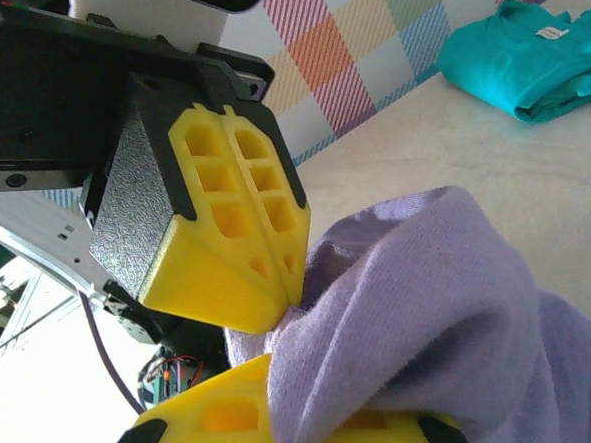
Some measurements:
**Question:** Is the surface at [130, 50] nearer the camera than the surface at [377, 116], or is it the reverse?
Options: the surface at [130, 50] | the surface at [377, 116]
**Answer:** the surface at [130, 50]

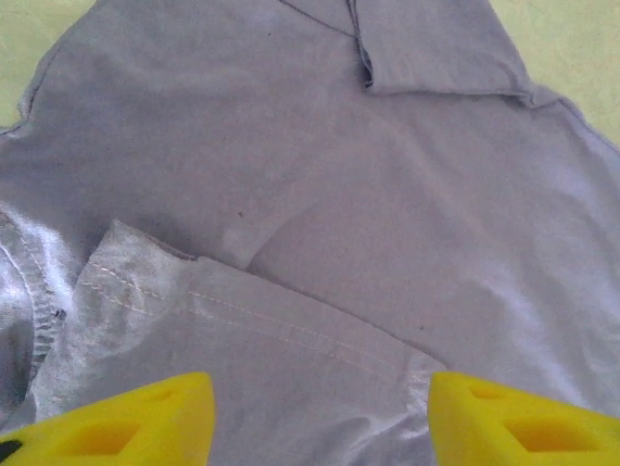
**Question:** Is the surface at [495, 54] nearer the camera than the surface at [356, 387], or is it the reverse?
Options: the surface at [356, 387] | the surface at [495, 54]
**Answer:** the surface at [356, 387]

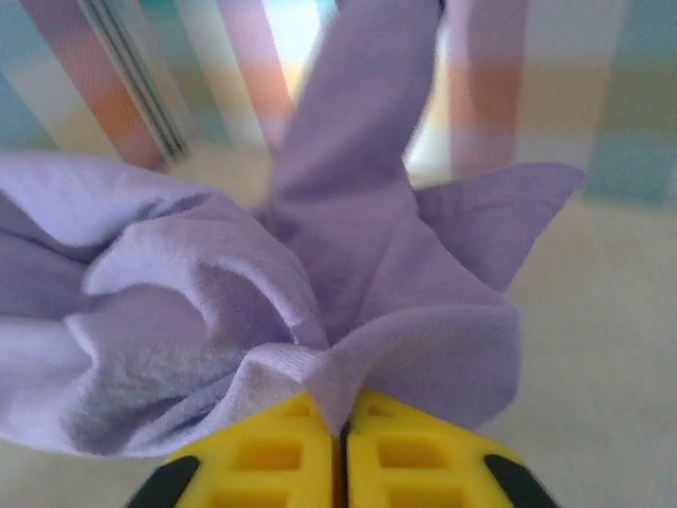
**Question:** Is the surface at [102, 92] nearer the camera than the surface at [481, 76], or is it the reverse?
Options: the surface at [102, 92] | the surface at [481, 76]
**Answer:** the surface at [481, 76]

